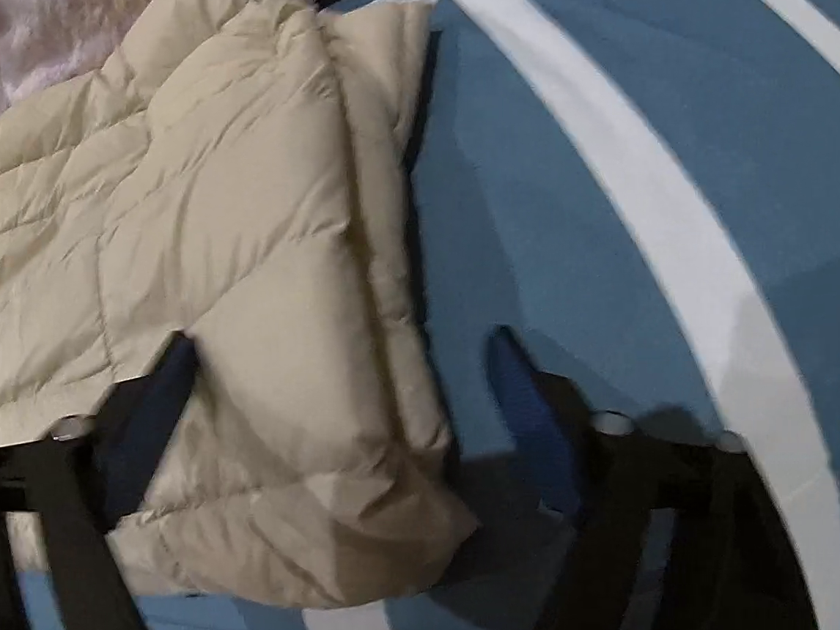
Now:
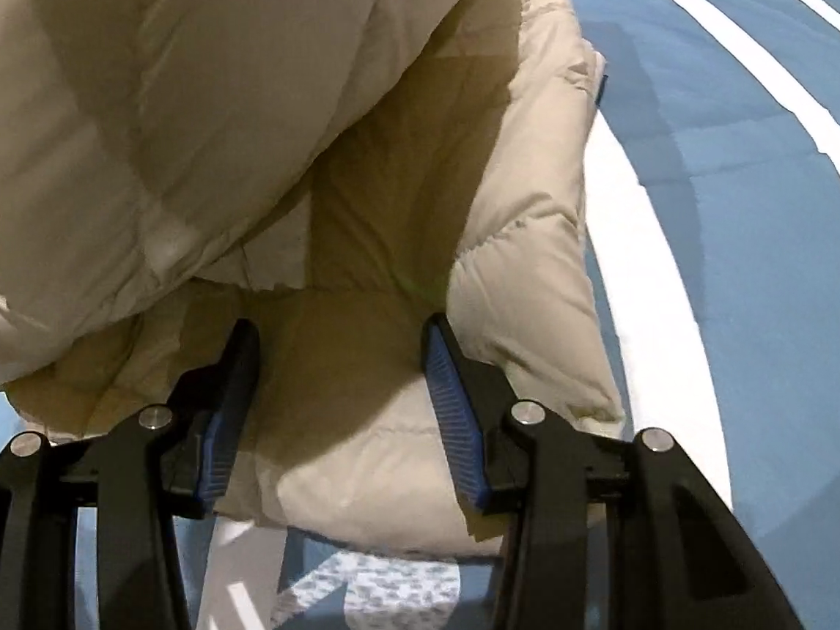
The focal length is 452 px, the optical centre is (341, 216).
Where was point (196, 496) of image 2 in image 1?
on the gripper
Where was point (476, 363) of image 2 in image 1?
on the gripper
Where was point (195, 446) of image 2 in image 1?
on the gripper
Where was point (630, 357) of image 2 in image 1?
out of view
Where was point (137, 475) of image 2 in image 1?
on the gripper
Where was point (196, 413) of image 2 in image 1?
on the gripper
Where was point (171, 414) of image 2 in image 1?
on the gripper
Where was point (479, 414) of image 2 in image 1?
on the gripper
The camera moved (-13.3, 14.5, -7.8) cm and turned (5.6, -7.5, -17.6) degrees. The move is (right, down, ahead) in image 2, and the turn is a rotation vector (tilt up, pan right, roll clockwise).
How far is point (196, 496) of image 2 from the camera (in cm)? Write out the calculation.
Match in image 1: it moves with the camera, so can't triangulate
Depth: about 6.0 cm
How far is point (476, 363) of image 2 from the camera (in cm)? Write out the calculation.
Match in image 1: it moves with the camera, so can't triangulate
Depth: about 9.3 cm
